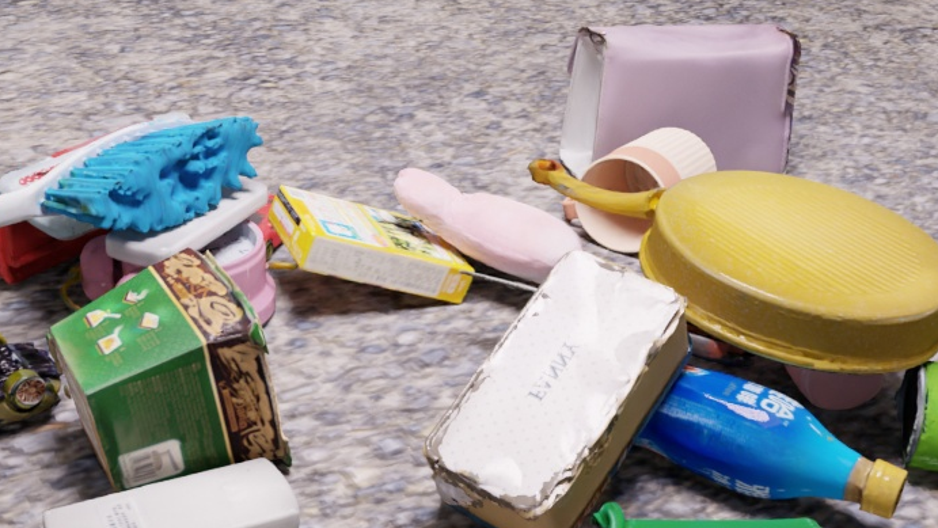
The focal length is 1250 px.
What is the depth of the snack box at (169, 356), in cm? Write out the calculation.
Edge pixels: (181, 251), (284, 472)
Real size ≈ 14.5 cm
Apparent size = √((284 - 181)² + (472 - 251)²) = 244 px
Depth = focal length · real size / apparent size = 1250 · 14.5 / 244 = 74.3 cm
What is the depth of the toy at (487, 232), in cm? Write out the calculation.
Edge pixels: (394, 181), (580, 249)
Real size ≈ 15.4 cm
Apparent size = √((580 - 394)² + (249 - 181)²) = 198 px
Depth = focal length · real size / apparent size = 1250 · 15.4 / 198 = 97.2 cm
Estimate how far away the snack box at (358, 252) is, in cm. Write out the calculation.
Edge pixels: (268, 219), (474, 271)
Real size ≈ 15.9 cm
Apparent size = √((474 - 268)² + (271 - 219)²) = 212 px
Depth = focal length · real size / apparent size = 1250 · 15.9 / 212 = 93.8 cm
